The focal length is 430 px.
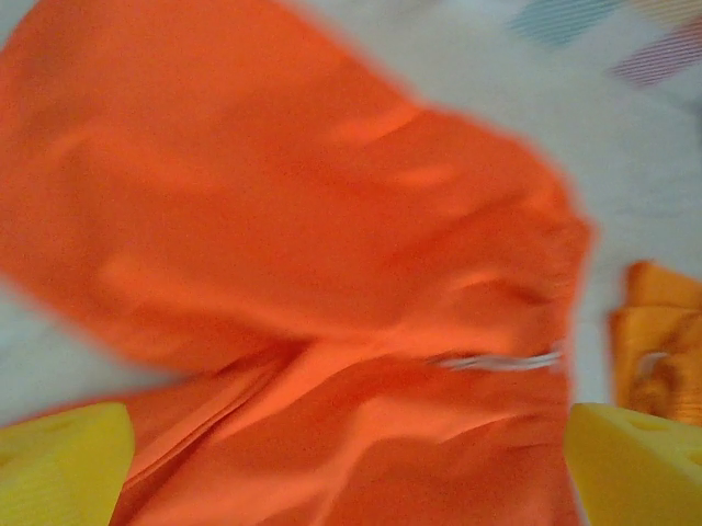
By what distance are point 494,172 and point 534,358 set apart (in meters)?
0.170

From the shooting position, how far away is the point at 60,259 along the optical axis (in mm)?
248

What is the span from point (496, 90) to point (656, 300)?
11.95 inches

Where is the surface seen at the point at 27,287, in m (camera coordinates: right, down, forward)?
(-0.180, 0.013, 0.242)

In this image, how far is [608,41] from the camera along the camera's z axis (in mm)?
503

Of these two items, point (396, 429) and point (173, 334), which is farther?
point (396, 429)

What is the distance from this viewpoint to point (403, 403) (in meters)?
0.319

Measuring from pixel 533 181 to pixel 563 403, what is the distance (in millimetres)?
207

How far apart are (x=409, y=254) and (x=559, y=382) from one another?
0.620ft

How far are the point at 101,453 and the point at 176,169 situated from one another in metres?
0.228

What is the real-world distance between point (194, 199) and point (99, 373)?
0.398 ft

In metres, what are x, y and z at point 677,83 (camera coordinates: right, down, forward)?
(0.452, -0.246, 0.580)

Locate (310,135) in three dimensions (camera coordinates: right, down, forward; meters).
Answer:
(-0.026, -0.100, 0.332)

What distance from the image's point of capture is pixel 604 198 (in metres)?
0.505

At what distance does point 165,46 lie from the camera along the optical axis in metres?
0.290

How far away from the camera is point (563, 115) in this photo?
1.628ft

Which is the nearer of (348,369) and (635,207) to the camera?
(348,369)

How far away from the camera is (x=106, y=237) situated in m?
0.256

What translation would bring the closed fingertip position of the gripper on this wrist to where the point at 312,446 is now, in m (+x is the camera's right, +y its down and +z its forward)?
(-0.022, 0.085, 0.191)

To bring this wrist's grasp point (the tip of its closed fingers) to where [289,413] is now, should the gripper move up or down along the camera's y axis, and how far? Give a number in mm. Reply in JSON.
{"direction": "down", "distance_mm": 63}

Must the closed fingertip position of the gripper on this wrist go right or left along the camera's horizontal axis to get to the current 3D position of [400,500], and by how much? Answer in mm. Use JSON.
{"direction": "right", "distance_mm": 40}

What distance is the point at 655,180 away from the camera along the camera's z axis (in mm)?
559

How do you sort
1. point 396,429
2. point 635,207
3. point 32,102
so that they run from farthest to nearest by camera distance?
point 635,207 → point 396,429 → point 32,102

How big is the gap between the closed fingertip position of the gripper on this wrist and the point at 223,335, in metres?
0.200

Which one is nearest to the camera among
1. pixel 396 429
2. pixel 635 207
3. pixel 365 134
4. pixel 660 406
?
pixel 396 429

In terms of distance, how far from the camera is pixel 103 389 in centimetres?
25.8
